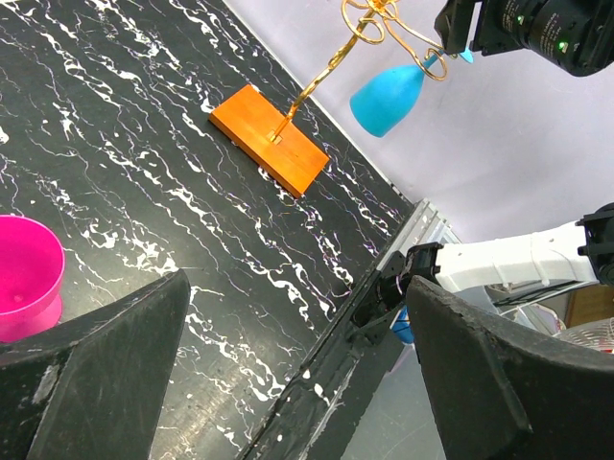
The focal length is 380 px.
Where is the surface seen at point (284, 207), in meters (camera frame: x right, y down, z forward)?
(-0.027, -0.044, 0.666)

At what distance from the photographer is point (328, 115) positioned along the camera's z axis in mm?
828

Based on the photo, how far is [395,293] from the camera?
0.637 meters

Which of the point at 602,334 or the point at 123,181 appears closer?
the point at 123,181

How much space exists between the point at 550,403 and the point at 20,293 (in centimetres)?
49.1

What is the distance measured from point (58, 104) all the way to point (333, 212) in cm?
47.4

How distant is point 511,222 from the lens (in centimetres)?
79.7

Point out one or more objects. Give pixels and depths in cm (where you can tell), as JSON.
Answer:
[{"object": "blue wine glass", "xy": [389, 99]}, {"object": "orange base plate", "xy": [270, 139], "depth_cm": 68.3}]

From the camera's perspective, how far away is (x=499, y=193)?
77.2 cm

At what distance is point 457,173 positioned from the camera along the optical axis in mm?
798

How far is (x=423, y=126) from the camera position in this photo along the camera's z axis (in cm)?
76.8

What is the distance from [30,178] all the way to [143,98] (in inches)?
8.63

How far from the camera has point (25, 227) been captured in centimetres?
31.8

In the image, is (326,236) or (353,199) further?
(353,199)

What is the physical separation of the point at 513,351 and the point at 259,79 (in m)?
0.776

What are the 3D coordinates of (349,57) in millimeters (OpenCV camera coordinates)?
(102, -358, 767)

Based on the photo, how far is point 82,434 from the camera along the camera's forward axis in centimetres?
7.8
